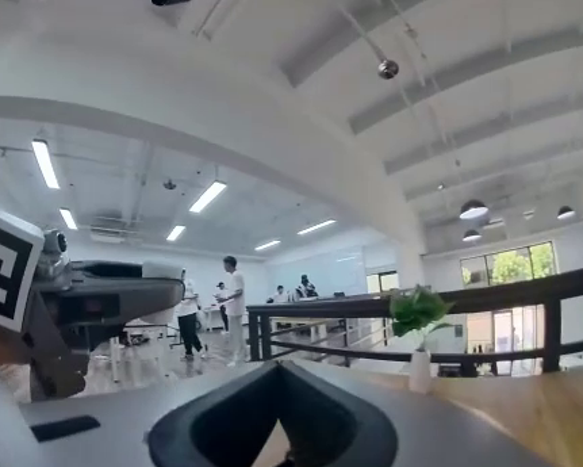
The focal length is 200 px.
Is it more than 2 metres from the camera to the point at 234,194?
yes

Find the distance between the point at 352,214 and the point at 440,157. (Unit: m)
2.73 metres

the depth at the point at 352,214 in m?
2.96 metres

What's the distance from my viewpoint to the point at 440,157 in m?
3.77 metres

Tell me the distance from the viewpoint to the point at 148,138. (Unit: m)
1.17 metres

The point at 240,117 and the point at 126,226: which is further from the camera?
the point at 126,226

